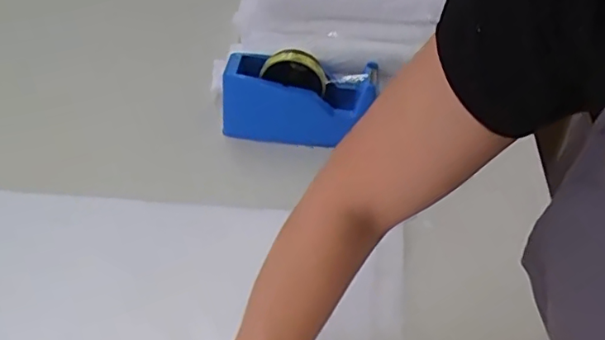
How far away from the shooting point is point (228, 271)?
69.3 centimetres

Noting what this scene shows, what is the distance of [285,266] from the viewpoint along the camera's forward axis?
405 mm

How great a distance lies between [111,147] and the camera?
1.061 meters

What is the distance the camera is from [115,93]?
1871 mm

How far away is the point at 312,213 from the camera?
394 mm

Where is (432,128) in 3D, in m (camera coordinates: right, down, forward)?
(0.071, -0.023, 0.313)

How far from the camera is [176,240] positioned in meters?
0.691

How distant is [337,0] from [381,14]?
68 mm

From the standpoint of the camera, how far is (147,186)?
1091 millimetres

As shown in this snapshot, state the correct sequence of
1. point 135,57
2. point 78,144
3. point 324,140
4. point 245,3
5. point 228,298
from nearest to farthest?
point 228,298 < point 324,140 < point 245,3 < point 78,144 < point 135,57

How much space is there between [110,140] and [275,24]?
0.413 m

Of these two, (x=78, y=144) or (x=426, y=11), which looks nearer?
(x=426, y=11)

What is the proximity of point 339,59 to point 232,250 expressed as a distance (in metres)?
0.308

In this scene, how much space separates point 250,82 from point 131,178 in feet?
1.442

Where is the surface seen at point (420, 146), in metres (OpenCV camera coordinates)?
(0.067, -0.013, 0.327)

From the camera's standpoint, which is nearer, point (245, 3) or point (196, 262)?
point (196, 262)

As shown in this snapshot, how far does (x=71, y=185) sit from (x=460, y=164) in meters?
0.915

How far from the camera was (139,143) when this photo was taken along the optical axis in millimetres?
1057

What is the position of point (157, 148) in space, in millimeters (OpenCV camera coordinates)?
(-266, -39, 1048)

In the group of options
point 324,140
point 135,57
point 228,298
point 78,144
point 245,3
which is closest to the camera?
point 228,298

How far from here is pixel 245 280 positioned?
0.693 meters

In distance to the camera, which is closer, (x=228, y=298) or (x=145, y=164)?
(x=228, y=298)

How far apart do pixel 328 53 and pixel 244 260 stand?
0.317 m
